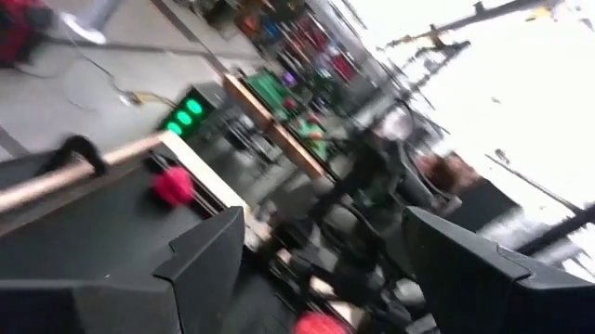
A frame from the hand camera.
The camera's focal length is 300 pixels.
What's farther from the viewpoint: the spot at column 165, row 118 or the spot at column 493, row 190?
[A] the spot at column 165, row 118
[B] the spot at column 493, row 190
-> B
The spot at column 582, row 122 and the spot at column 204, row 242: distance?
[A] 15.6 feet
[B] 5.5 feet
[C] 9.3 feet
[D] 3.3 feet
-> A
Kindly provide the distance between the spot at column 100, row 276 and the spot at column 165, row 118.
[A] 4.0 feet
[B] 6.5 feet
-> B
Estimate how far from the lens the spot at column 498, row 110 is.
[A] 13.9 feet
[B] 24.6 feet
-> A
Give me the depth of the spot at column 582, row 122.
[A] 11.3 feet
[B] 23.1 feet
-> A
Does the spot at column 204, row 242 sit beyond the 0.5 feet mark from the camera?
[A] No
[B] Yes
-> A
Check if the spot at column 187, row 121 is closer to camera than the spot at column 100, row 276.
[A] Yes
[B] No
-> B
